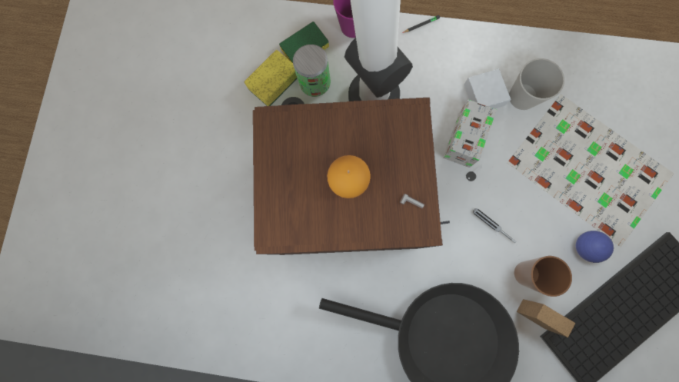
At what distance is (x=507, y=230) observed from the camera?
0.864 m

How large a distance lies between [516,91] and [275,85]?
0.529 m

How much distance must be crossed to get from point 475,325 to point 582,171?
418mm

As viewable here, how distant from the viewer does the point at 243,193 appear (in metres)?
0.897

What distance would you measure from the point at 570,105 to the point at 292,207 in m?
0.696

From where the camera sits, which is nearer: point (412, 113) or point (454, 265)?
point (412, 113)

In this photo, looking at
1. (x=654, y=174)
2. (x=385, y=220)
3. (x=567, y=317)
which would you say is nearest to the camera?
(x=385, y=220)

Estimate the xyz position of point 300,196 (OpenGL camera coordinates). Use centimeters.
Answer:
(-6.4, -0.9, -64.4)

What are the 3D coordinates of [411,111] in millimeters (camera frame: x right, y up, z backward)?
(121, 132, -662)

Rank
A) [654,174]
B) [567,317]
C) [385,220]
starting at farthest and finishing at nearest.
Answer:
[654,174], [567,317], [385,220]

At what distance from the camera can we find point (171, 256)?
2.885 feet

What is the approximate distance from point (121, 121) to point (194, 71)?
20.9 centimetres

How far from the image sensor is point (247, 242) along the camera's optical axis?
2.883 feet

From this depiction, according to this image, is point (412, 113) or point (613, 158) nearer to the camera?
point (412, 113)

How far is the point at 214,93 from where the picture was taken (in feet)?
3.084

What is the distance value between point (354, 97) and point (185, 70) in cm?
41.5

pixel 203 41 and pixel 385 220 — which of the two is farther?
pixel 203 41

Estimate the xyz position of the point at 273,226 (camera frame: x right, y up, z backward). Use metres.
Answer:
(-0.107, -0.057, -0.638)

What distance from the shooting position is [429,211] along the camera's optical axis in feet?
2.077

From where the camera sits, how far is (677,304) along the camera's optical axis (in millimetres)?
811

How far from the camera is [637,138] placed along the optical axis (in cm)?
88.8

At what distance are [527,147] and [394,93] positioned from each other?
0.324m

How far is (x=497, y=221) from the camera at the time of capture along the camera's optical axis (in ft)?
2.847
